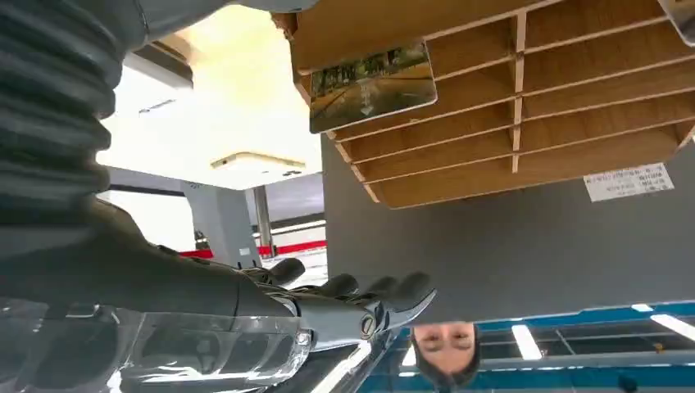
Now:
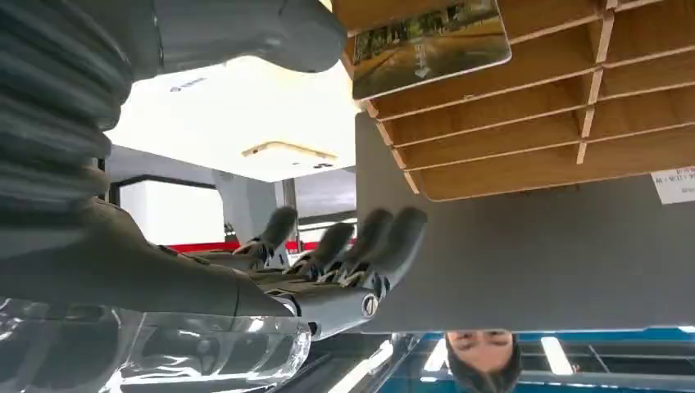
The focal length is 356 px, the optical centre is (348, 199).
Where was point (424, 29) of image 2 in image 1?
[369, 70]
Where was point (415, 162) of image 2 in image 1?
[373, 176]
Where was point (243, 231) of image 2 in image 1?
[214, 237]
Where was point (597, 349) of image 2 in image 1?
[563, 333]
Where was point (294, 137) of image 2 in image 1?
[262, 147]
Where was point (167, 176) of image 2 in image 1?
[134, 185]
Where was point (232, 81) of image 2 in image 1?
[199, 99]
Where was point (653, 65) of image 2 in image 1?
[563, 92]
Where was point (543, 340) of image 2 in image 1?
[513, 328]
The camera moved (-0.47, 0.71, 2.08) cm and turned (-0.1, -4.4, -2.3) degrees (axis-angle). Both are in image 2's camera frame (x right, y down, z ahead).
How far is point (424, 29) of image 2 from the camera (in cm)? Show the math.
In image 1: (369, 70)
Lens distortion: small
Without the rotation = (369, 70) rotated by (0.1, 4.4, 2.3) degrees = (402, 70)
Shift in y = 70 - 29 = 41 px
Pixels from centre = 70 - 199 = -129 px
Depth = (focal length · move down - pixels from centre · move ahead) / shift = (356 · 0.71 - (-129) · 2.08) / 41 = (252.76 - (-268.32)) / 41 = 521.08 / 41 = 12.7 cm
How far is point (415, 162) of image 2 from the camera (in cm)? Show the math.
In image 1: (373, 176)
Lens distortion: small
Without the rotation = (373, 176) rotated by (0.1, 4.4, 2.3) degrees = (402, 177)
Shift in y = 177 - 162 = 15 px
Pixels from centre = 177 - 199 = -22 px
Depth = (focal length · move down - pixels from centre · move ahead) / shift = (356 · 0.71 - (-22) · 2.08) / 15 = (252.76 - (-45.76)) / 15 = 298.52 / 15 = 19.9 cm
